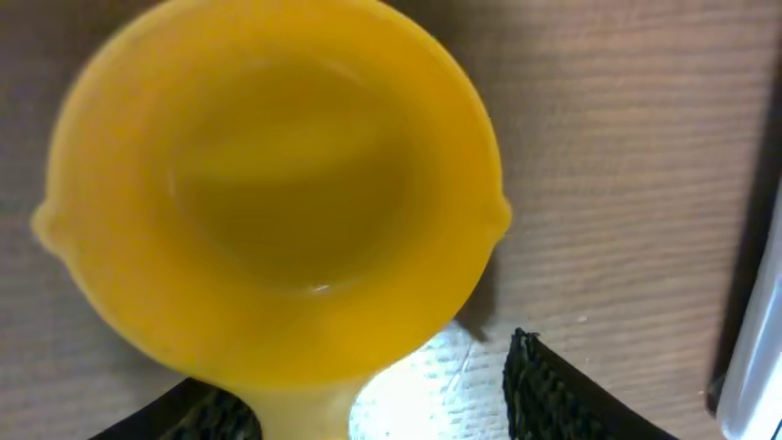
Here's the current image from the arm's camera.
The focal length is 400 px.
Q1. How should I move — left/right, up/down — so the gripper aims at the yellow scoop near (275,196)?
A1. Left by 1.0 in and up by 1.5 in.

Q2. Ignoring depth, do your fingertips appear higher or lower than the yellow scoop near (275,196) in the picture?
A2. Lower.

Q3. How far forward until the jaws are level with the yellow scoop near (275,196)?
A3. 0.4 in.

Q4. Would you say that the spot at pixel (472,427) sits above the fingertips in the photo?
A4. No.

